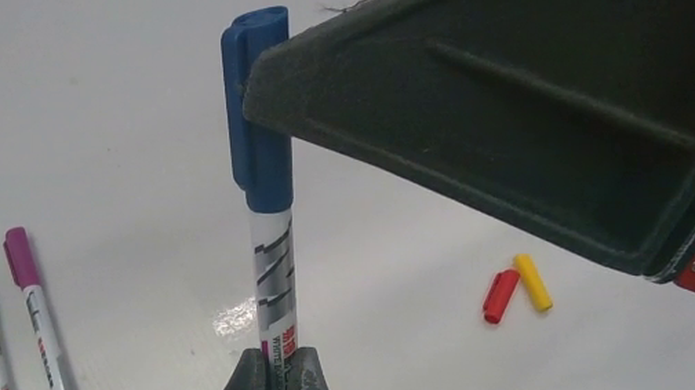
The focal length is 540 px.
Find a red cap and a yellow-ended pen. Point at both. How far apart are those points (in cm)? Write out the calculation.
Red cap: at (504, 285), depth ≈ 36.5 cm
Yellow-ended pen: at (541, 298), depth ≈ 36.5 cm
Gap across the image ≈ 2.7 cm
Depth gap = 36.5 - 36.5 = 0.0 cm
Distance = √(gap across the image² + depth gap²) = √(2.7² + 0.0²) = 2.7 cm
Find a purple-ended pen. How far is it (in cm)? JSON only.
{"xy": [17, 244], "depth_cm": 31.9}
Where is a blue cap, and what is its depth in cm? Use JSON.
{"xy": [258, 148], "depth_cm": 11.1}
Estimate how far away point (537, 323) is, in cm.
36.4
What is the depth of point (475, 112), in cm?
9.7
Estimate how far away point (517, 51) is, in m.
0.09
